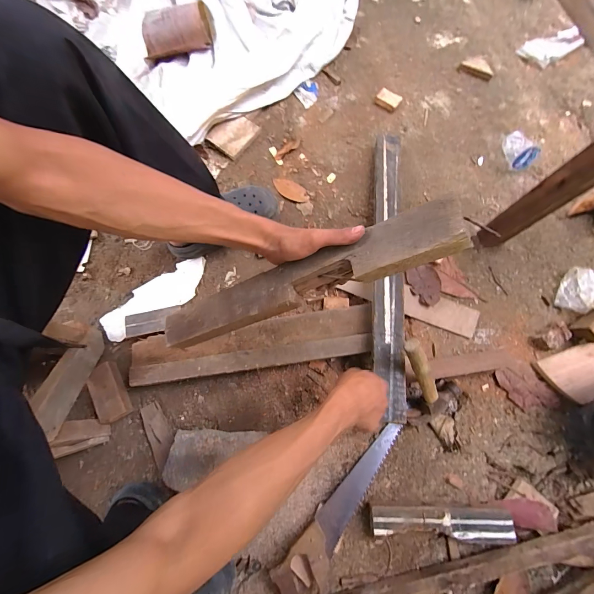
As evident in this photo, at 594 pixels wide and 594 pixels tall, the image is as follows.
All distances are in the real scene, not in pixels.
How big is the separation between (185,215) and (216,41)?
79.4 cm

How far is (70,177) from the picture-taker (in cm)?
28.7

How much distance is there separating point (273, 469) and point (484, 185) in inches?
31.06

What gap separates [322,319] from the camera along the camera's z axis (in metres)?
0.673

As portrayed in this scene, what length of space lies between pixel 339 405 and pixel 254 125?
0.751m

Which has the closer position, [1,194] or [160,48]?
[1,194]

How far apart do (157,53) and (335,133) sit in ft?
1.762

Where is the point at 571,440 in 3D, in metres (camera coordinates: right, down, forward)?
(0.526, 0.275, 0.609)

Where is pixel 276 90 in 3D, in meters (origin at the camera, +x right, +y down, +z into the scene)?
(-0.055, -0.552, 0.852)

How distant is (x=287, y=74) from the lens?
0.845 meters

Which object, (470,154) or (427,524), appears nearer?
(427,524)

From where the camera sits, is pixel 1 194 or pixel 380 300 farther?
pixel 380 300

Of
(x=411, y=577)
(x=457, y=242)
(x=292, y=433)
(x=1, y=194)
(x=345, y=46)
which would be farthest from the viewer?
(x=345, y=46)

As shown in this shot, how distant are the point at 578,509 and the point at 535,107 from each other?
91.4 centimetres

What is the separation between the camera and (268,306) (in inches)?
17.79

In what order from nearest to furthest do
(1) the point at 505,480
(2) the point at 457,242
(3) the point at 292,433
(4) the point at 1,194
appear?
(4) the point at 1,194 < (2) the point at 457,242 < (3) the point at 292,433 < (1) the point at 505,480

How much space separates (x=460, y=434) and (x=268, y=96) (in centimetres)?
92.7

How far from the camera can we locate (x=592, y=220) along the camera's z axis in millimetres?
726

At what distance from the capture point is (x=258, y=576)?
23.47 inches

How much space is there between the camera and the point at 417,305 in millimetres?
692

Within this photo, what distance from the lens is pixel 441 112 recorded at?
832 millimetres

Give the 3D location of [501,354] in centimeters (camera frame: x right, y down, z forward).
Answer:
(39.3, 11.0, 61.3)

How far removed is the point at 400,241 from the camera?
362 millimetres
